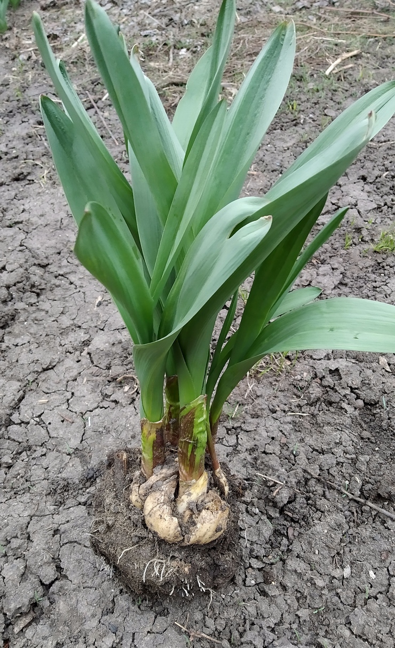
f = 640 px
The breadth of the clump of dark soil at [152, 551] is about 0.182 m.
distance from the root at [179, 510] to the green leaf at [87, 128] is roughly 0.429 m
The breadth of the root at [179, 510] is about 0.119 m.
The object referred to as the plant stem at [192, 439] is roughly 0.093 m long.
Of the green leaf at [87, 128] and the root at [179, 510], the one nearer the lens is the green leaf.
